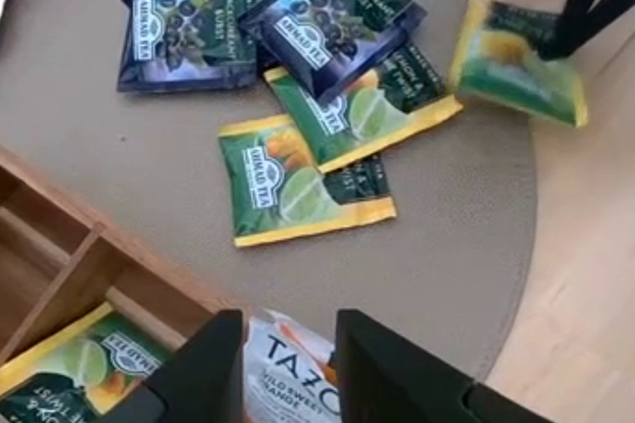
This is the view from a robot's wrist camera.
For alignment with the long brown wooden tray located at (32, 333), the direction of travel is left.
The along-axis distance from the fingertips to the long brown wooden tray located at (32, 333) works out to twelve centimetres.
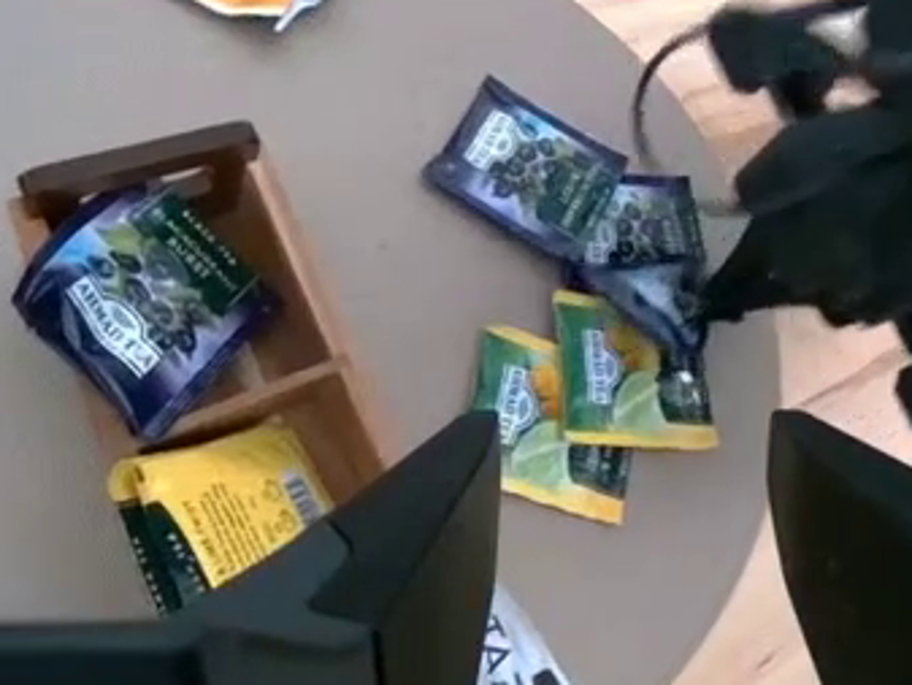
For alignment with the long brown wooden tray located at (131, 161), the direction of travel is left.
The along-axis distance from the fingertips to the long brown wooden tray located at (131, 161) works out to sixteen centimetres.
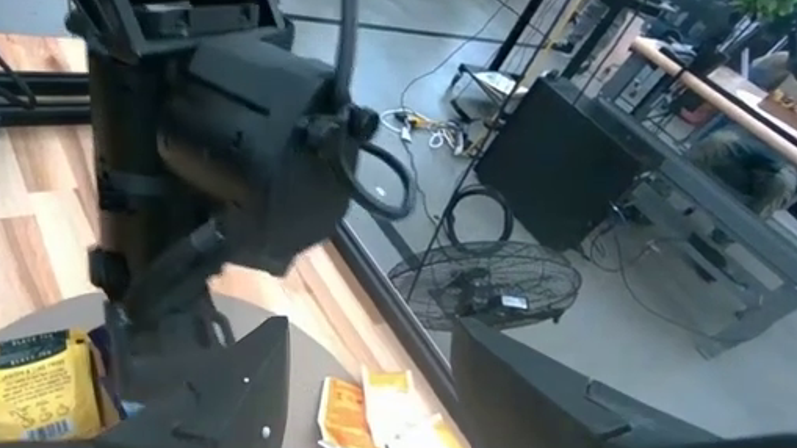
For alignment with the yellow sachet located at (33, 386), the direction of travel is left.
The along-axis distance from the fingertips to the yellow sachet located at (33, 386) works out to nineteen centimetres.
